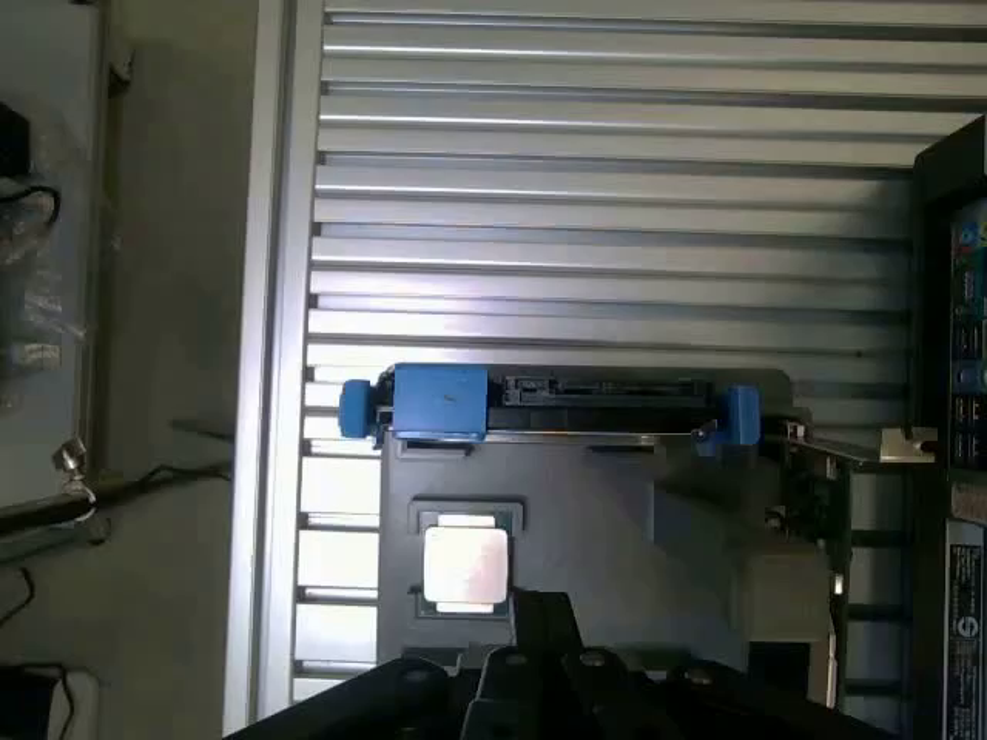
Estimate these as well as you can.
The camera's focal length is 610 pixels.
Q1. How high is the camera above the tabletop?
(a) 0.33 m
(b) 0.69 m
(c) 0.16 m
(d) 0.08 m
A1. a

